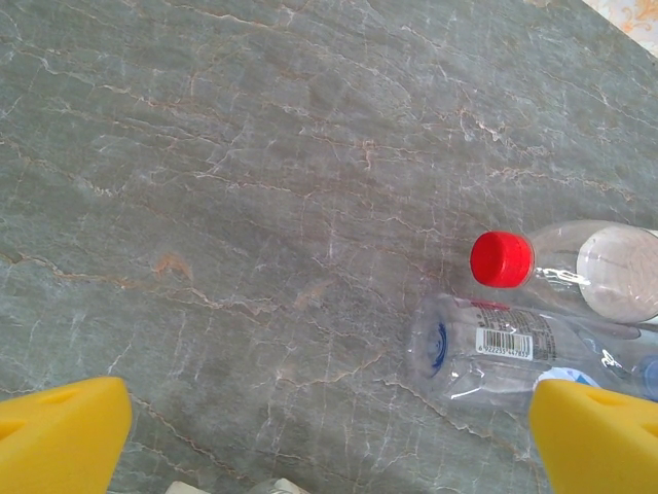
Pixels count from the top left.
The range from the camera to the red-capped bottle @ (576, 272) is 22cm.
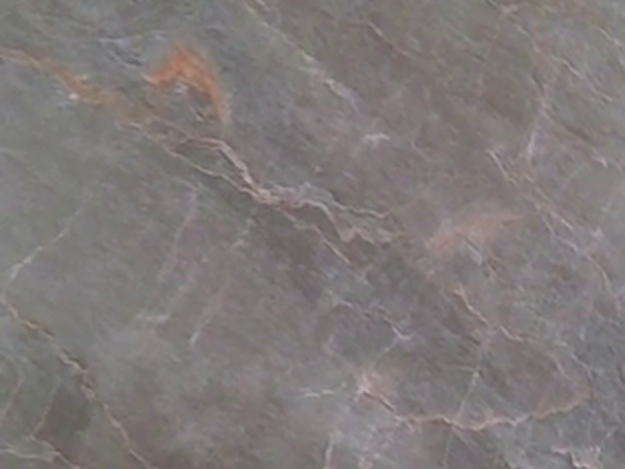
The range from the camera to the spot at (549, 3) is 23cm.
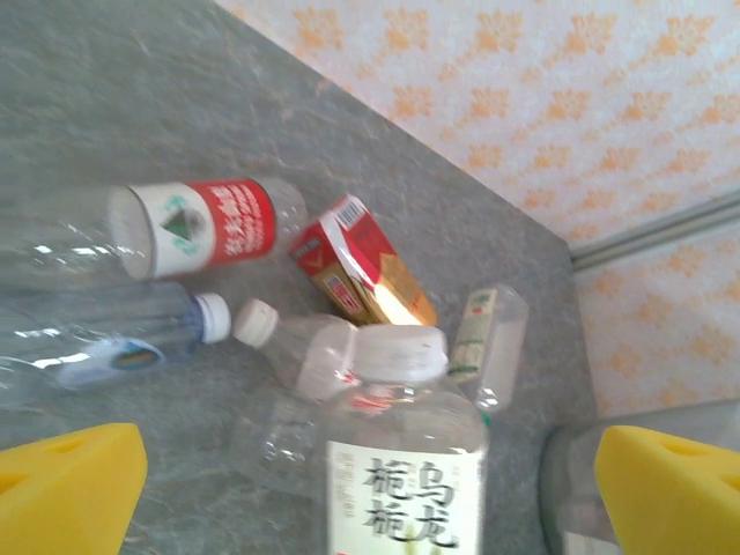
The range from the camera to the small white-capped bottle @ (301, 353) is 33cm.
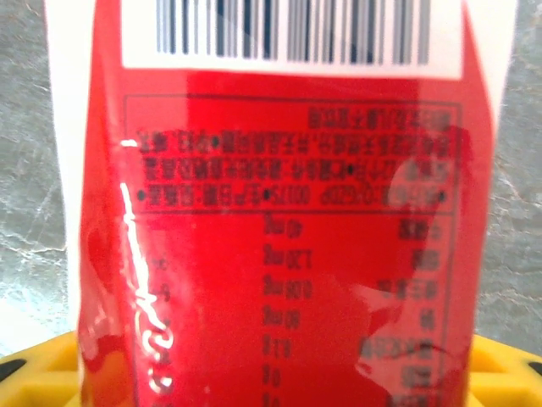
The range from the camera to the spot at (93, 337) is 5cm.
